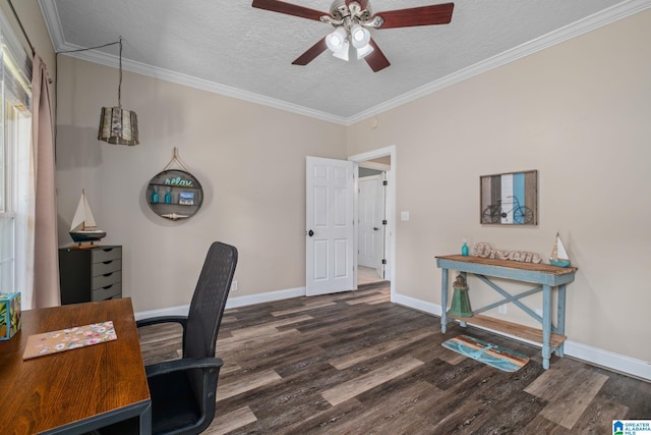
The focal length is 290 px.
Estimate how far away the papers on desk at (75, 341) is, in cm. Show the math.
Opposite edges: (24, 348), (114, 328)
True span ≈ 33.8 cm
Span in the image = √((114 - 24)² + (348 - 328)²) = 92 px
Distance = focal length · true span / span in the image = 290 · 33.8 / 92 = 106.5 cm
